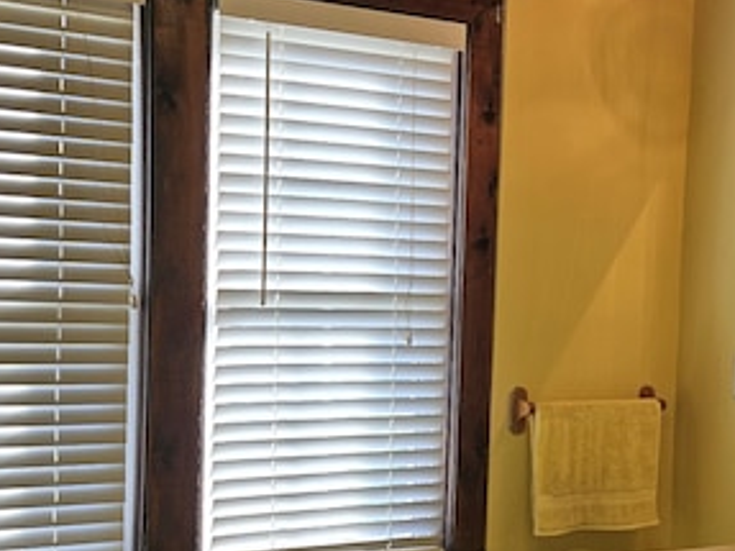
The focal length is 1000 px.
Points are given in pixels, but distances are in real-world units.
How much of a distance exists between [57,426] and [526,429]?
1.13 metres

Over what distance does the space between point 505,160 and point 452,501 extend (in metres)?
0.89

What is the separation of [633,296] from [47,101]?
1.53 meters

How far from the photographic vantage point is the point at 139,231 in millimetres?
2336

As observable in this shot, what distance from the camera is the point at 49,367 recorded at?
2.27 meters

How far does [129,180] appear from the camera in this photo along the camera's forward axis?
7.64 feet

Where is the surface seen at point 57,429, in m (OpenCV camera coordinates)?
(-0.65, 0.33, 2.28)

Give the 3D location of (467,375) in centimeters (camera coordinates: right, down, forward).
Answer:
(26, 26, 255)

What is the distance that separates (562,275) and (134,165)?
1098mm

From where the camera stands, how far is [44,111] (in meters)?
2.27

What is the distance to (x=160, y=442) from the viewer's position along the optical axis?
2.32m

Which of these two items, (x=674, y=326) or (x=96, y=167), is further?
(x=674, y=326)

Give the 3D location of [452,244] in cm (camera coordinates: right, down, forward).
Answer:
(22, -8, 257)

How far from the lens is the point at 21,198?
2248 millimetres

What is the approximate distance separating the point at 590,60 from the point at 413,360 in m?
0.94

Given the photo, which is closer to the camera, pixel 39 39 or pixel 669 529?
pixel 39 39

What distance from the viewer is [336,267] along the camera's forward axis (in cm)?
248

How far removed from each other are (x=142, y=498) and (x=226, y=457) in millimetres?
202

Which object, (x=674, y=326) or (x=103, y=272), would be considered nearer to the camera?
(x=103, y=272)

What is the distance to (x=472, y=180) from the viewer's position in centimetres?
255

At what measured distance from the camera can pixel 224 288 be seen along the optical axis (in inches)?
94.3
